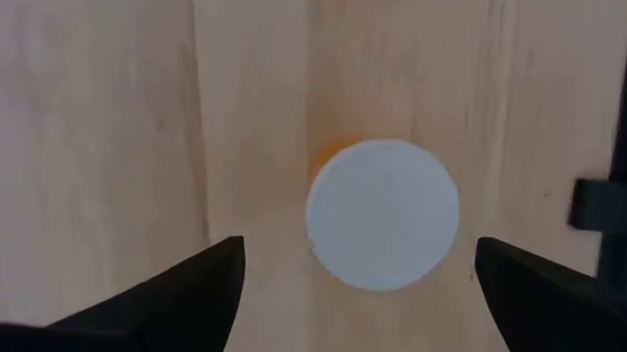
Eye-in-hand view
Gripper pointing at the white-capped amber pill bottle with under 3 centimeters of offset from its axis? (yes/no)
Answer: Yes.
